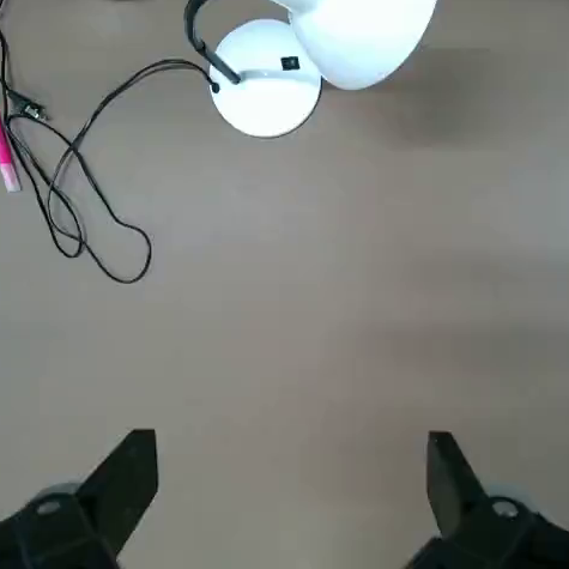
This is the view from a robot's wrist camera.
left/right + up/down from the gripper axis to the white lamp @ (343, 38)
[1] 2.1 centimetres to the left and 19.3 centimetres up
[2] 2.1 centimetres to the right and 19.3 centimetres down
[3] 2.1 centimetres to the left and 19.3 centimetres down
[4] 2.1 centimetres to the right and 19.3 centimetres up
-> 4
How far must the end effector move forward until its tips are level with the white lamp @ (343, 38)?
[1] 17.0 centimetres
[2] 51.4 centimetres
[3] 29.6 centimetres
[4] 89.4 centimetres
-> 1
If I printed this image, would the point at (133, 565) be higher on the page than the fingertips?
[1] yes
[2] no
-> 2
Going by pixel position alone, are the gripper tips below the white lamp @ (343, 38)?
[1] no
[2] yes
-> 2
